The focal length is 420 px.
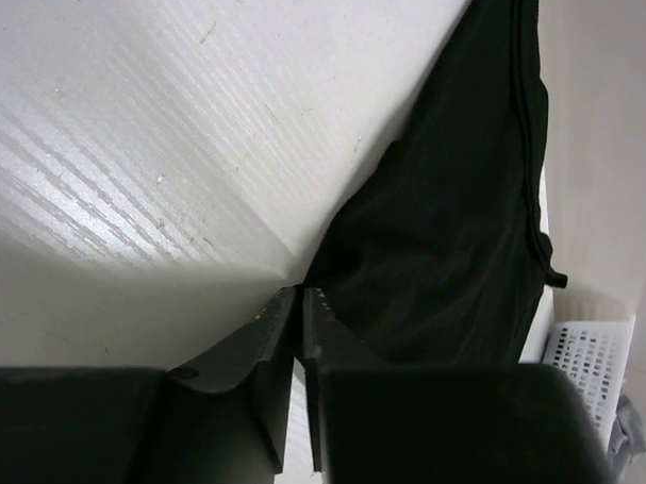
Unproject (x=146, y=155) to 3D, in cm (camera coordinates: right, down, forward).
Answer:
(-4.4, -2.1, 10.2)

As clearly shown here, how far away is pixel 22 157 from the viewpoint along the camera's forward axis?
0.268ft

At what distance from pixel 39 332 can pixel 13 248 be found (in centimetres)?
2.0

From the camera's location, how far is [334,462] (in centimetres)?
3.0

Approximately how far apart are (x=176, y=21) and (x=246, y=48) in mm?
23

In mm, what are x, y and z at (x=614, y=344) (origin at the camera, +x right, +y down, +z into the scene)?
(439, 154, 628)

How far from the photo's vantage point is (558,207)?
54.1 cm

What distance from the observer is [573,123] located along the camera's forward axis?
43.0cm

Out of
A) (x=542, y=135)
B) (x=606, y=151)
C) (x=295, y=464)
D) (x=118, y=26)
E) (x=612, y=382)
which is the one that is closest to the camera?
(x=118, y=26)

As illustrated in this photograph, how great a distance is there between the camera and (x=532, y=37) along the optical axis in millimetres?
307

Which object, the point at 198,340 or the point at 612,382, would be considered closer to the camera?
the point at 198,340

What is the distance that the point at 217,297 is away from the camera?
0.13 meters

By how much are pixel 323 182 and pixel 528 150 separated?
9.85 inches

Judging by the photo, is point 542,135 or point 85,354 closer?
point 85,354

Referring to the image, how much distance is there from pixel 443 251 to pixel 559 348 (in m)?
0.56

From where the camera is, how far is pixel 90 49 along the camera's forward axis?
0.09m

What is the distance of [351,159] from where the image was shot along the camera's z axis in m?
0.17

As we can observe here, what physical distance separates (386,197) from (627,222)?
0.46 metres

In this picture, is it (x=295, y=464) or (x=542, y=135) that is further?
(x=542, y=135)

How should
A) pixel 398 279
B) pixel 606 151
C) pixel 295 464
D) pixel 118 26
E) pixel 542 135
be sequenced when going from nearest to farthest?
pixel 118 26 → pixel 295 464 → pixel 398 279 → pixel 542 135 → pixel 606 151

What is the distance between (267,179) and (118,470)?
114 millimetres

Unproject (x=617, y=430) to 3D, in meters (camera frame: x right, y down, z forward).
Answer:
(0.511, 0.327, 0.721)

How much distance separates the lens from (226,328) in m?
0.13
